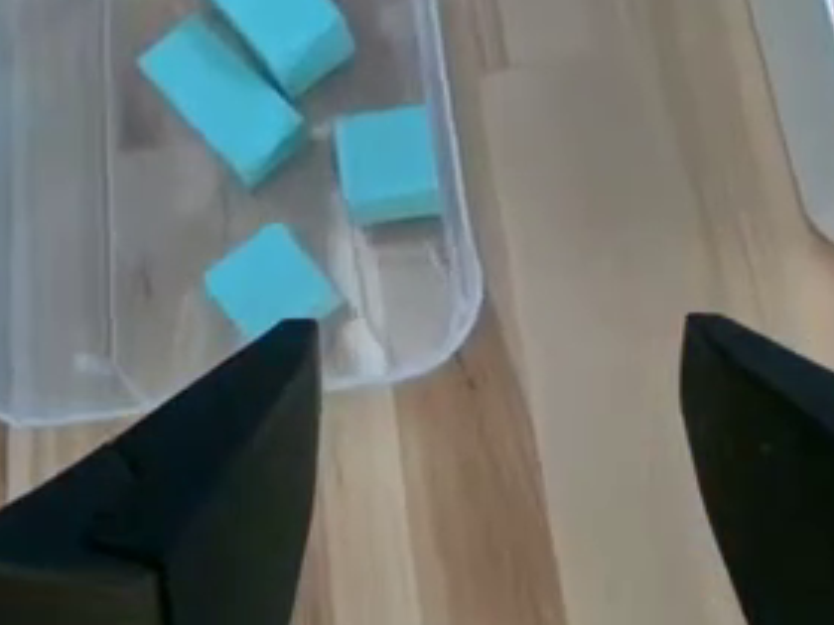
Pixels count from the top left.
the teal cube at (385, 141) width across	31 millimeters.
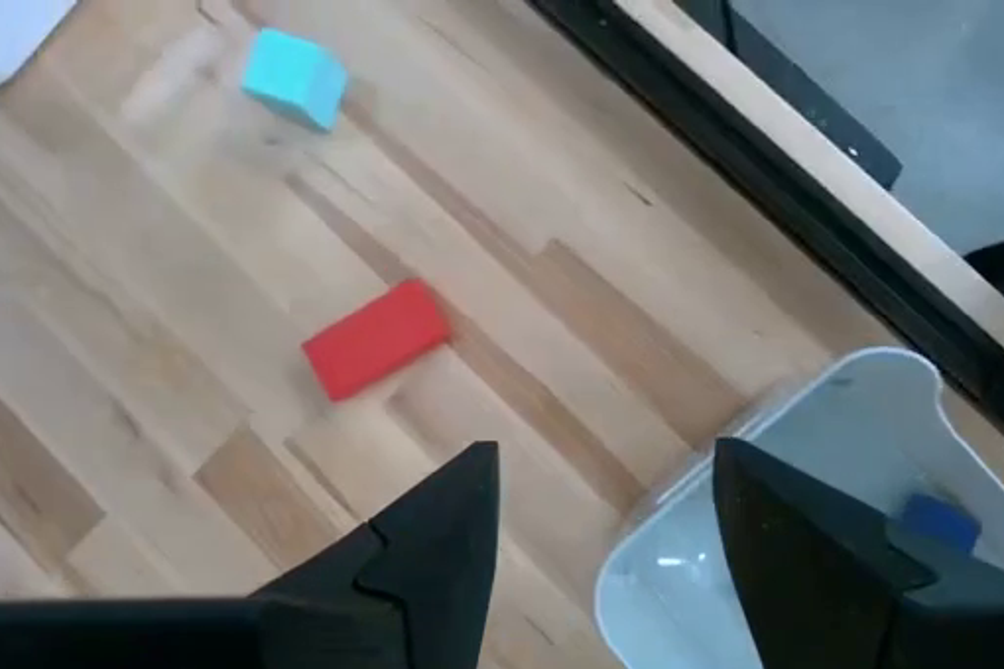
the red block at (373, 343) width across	31 millimeters.
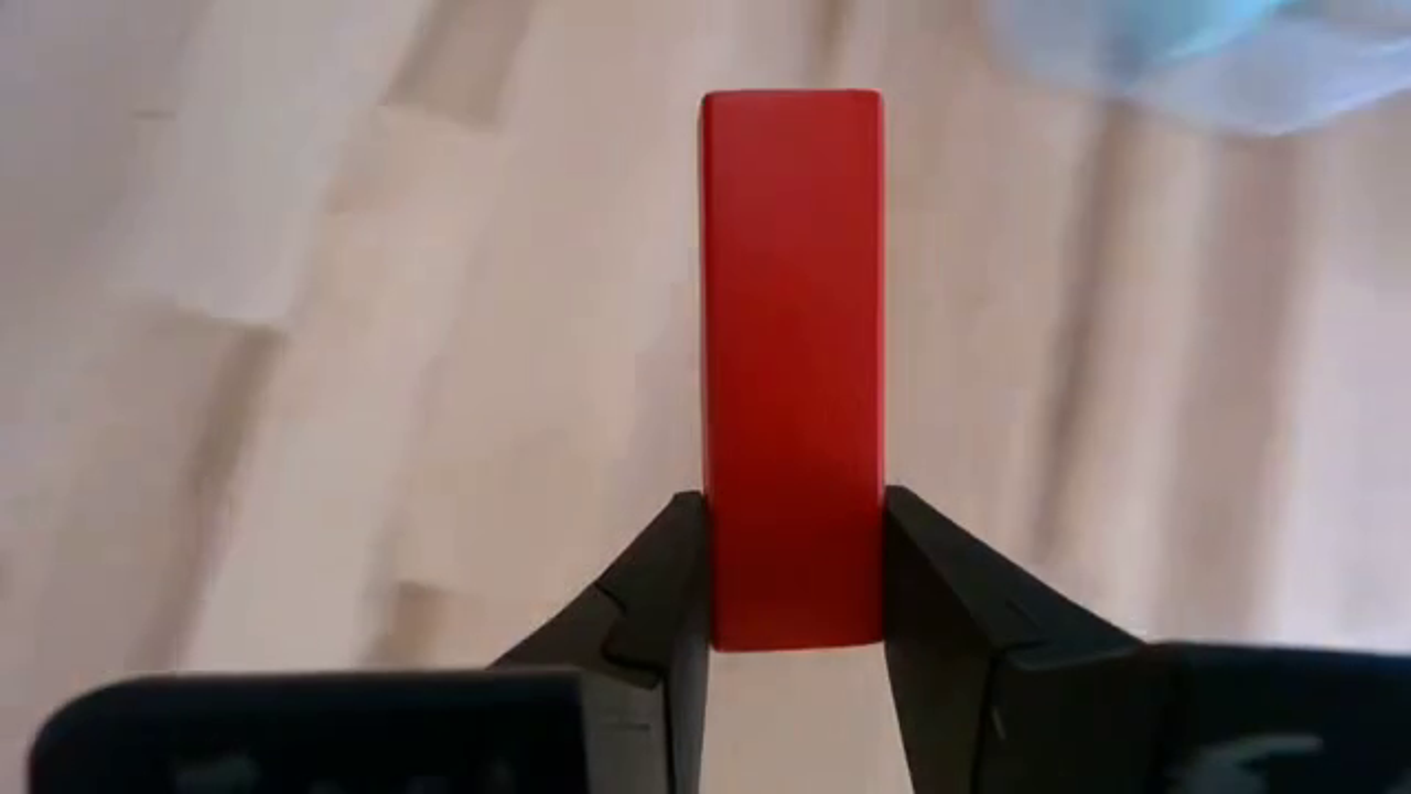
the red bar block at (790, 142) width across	23 millimeters.
